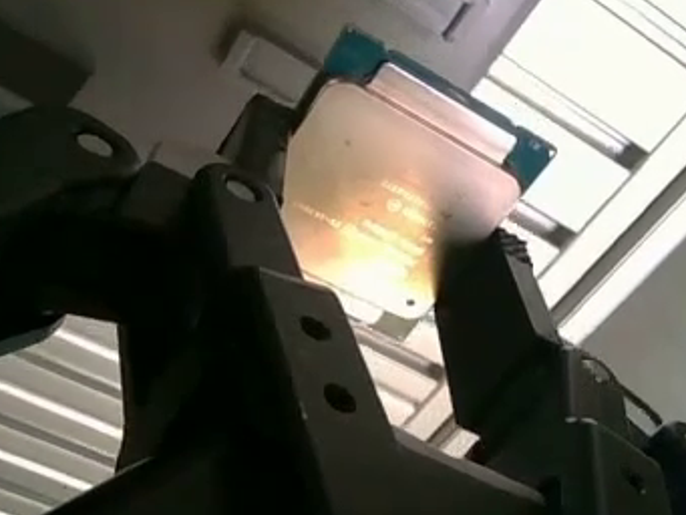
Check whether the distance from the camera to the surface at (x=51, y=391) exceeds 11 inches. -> yes
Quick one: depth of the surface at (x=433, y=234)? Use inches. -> 5.5 inches
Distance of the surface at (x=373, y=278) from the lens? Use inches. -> 5.7 inches
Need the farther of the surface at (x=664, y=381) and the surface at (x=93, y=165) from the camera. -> the surface at (x=664, y=381)
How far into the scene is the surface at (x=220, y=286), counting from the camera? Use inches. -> 3.5 inches
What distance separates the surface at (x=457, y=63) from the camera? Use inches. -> 10.0 inches
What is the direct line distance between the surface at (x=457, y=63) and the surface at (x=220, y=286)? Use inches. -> 7.2 inches
